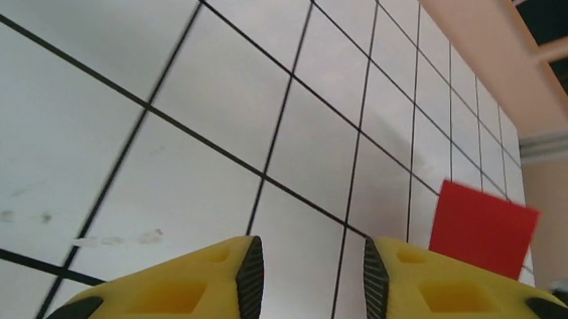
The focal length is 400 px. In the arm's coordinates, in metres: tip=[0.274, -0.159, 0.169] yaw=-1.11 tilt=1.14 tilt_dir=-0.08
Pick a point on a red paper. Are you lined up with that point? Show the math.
Red paper: at (483, 226)
Going straight down, the gripper lands at: (67, 272)
Error right in the picture ≈ 0.281 m
Error up in the picture ≈ 0.044 m
Picture right, in the arm's axes = (cos(yaw), sin(yaw)) = (cos(-1.11), sin(-1.11)) = (0.445, -0.896)
Picture up, in the arm's axes = (-sin(yaw), cos(yaw)) = (0.896, 0.445)
Move = error right × picture right + error up × picture up = 0.281 × (0.445, -0.896) + 0.044 × (0.896, 0.445) = (0.164, -0.232) m
Goal = tip + move = (0.274, -0.159) + (0.164, -0.232) = (0.438, -0.391) m
Length of the move = √(0.164² + (-0.232)²) = 0.284 m
Lined up (within 0.02 m)? 0.284 ≥ 0.02, so no
